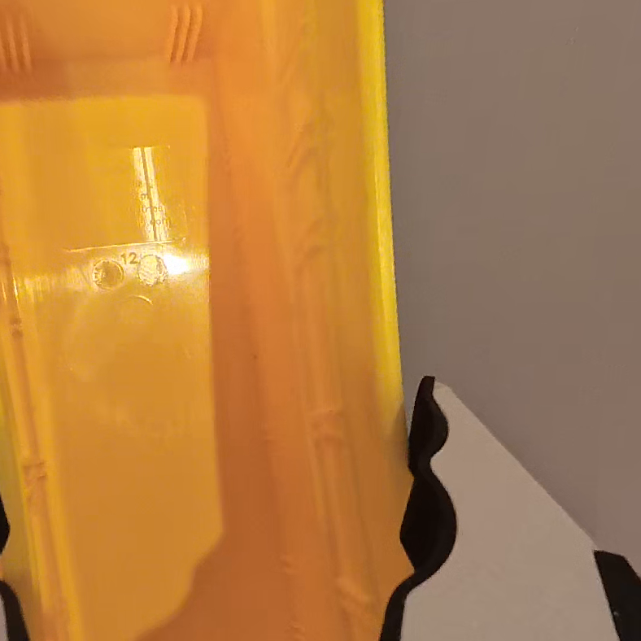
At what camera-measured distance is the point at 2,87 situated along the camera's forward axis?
0.226 m

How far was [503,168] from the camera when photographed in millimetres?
391

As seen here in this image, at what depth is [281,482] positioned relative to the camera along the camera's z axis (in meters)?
0.223

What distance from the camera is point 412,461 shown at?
0.426 ft

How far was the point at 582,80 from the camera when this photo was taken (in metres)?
0.415

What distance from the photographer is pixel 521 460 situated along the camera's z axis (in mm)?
372

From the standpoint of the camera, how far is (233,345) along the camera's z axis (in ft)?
0.784

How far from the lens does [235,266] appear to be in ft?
0.810
